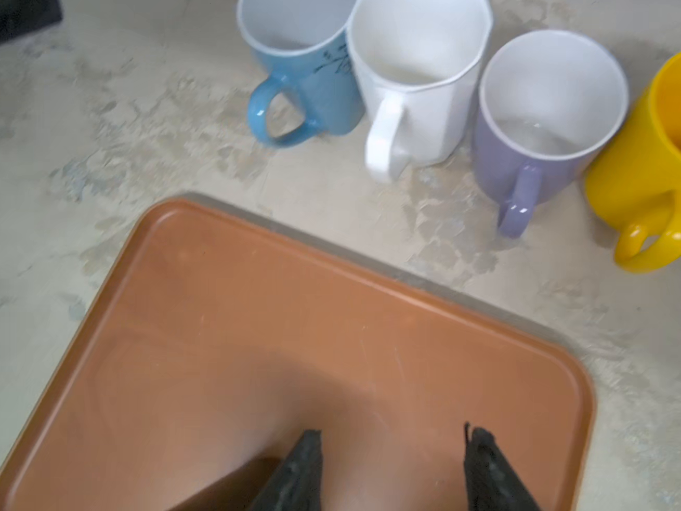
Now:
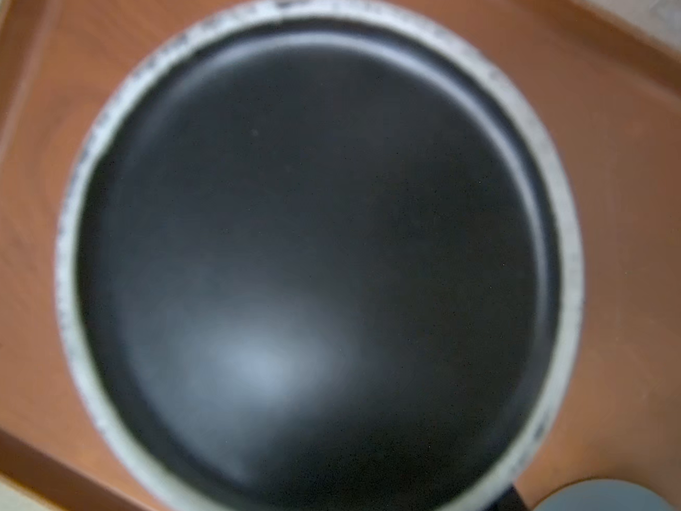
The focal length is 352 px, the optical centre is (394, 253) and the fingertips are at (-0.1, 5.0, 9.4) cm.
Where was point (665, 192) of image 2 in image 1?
[427, 352]
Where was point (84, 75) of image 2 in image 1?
[127, 324]
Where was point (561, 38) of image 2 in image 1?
[363, 281]
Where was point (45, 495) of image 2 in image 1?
out of view
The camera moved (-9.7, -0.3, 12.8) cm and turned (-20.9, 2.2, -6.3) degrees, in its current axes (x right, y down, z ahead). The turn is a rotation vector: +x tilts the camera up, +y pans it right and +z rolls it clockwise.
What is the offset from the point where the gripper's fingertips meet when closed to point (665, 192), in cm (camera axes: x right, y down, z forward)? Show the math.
Match in image 1: (427, 352)
Lens distortion: small
Corrected for the turn = (427, 352) rotated by (20.9, -2.2, 6.3) degrees = (409, 223)
Shift in x = 409 - 665 = -256 px
Pixels from centre = 409 - 394 = 15 px
Depth = (focal length × move right - pixels from centre × move ahead) / shift = (352 × (-9.7) - 15 × 12.8) / (-256) = (-3414.4 - 192) / (-256) = -3606.4 / (-256) = 14.1 cm
Right of the camera ≈ 10.9 cm
Down from the camera ≈ -2.3 cm
Offset = (right, down, depth) - fingertips = (10.9, -2.3, 14.1) - (-0.1, 5.0, 9.4) = (11.0, -7.3, 4.7) cm
Would the fingertips close on that exact spot? no
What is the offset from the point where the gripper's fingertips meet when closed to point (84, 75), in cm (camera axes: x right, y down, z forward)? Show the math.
Match in image 1: (127, 324)
Lens distortion: small, but non-square pixels can throw off triangulation
Depth ≈ 14.7 cm
Right of the camera ≈ -13.0 cm
Down from the camera ≈ -7.0 cm
Offset = (right, down, depth) - fingertips = (-13.0, -7.0, 14.7) - (-0.1, 5.0, 9.4) = (-12.9, -12.0, 5.3) cm
Would the fingertips close on that exact spot? no
